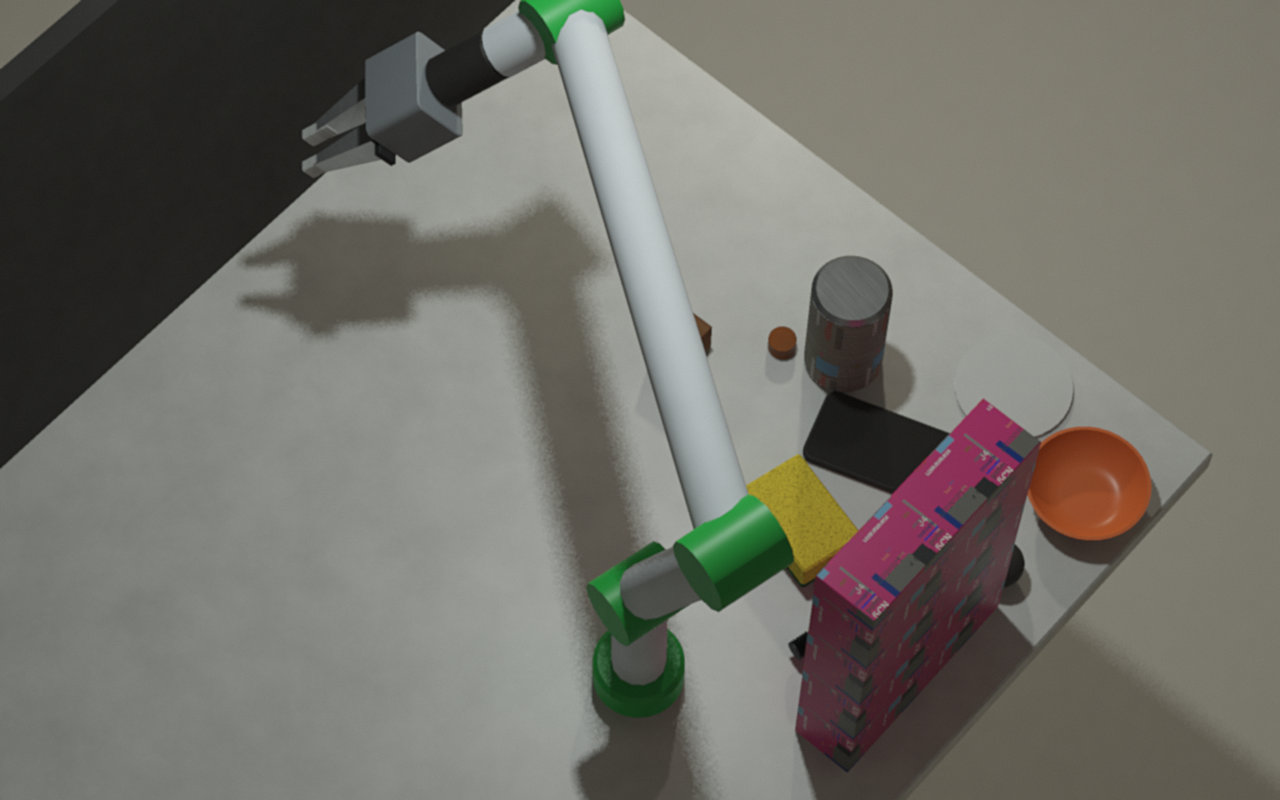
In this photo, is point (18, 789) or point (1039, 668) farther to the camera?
point (1039, 668)

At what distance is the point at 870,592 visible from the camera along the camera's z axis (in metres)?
2.326

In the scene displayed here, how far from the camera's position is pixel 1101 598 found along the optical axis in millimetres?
3439

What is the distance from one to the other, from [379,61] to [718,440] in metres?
0.510

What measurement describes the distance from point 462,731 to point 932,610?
0.401 meters

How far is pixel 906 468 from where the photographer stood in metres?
2.695

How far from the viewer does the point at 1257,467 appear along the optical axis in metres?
3.510

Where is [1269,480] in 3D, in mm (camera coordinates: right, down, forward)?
(672, 86, 3504)

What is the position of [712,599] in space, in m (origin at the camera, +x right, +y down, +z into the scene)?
(0.048, 0.133, 2.192)

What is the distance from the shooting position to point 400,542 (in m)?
2.670

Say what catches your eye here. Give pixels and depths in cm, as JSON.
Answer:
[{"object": "cap", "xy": [782, 342], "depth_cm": 274.0}, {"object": "sponge", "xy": [804, 516], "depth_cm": 264.5}]

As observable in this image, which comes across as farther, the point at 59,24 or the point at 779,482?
the point at 779,482

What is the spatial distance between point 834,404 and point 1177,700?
83.2cm

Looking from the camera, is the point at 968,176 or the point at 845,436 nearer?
the point at 845,436

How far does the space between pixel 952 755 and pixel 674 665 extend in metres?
0.841

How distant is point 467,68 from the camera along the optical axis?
2513 mm

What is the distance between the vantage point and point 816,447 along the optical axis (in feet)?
8.868

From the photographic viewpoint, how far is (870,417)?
2716 millimetres
